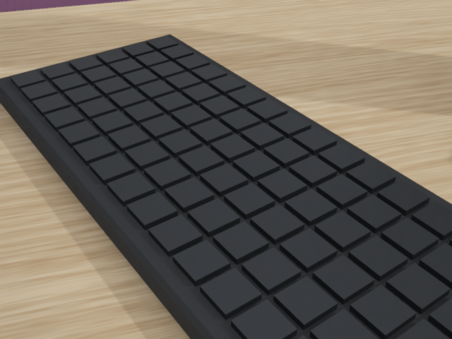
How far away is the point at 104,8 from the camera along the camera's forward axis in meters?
0.486

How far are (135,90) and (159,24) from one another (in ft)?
0.469

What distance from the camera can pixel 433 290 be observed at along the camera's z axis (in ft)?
0.656

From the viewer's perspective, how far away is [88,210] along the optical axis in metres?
0.256

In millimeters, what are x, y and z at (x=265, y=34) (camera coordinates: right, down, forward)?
(31, -106, 438)

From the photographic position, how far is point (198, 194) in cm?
24.5

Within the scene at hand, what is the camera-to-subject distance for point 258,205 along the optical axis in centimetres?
23.9

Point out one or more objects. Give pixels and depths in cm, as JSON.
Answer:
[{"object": "keyboard", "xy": [239, 199], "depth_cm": 24.2}]

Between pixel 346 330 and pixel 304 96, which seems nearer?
pixel 346 330

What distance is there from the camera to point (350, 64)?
0.394 m

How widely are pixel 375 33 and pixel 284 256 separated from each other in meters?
0.284

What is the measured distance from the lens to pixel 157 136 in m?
0.285

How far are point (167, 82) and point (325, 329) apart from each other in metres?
0.198

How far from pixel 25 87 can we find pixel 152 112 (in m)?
0.083

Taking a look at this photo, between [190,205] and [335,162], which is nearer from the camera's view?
[190,205]

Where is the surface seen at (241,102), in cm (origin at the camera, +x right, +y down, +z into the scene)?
(0.9, -3.8, 31.4)

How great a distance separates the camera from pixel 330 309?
0.194m

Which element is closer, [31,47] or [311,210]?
[311,210]
